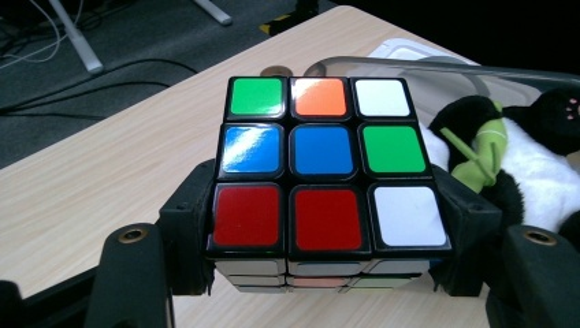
Where along the depth axis is the puzzle cube @ x=326, y=175, counting from the camera, in metres? Tell me briefly.
=> 0.080 m.
Which of the surface at x=270, y=73 or the surface at x=413, y=77 is the shorter distance from the camera? Tell me briefly.
=> Should be the surface at x=413, y=77.
How much distance separates the camera from the surface at x=349, y=315, in metres? Answer in a sentence.
=> Its depth is about 0.248 m.
From the camera's point of view, which is nearer: the surface at x=106, y=71 or the surface at x=323, y=40? Tell me briefly.
=> The surface at x=323, y=40, by the look of it.
how much behind the surface at x=41, y=237 is the surface at x=103, y=89
Give it in metres. Tell me briefly.
=> Something like 1.101 m.
I'm wondering how far the surface at x=413, y=77 is from the puzzle cube @ x=326, y=175. Give it in metres. Answer in a sentence.
=> I'd say 0.210 m.
